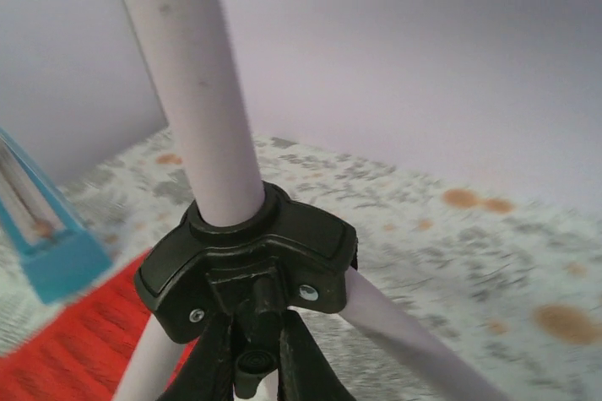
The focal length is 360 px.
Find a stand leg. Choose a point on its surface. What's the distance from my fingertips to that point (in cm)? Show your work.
Where the fingertips would meet: pixel (259, 334), depth ≈ 9.5 cm
Stand leg: pixel (371, 312), depth ≈ 9.6 cm
Forward = object depth - fingertip depth = 9.6 - 9.5 = 0.1 cm
Right of the fingertips ≈ 3.0 cm
Down from the fingertips ≈ -0.6 cm
Total distance = √(forward² + right² + down²) = √(0.1² + 3.0² + (-0.6)²) = 3.1 cm
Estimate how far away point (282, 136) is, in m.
0.659
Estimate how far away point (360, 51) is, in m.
0.463
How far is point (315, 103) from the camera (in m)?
0.563
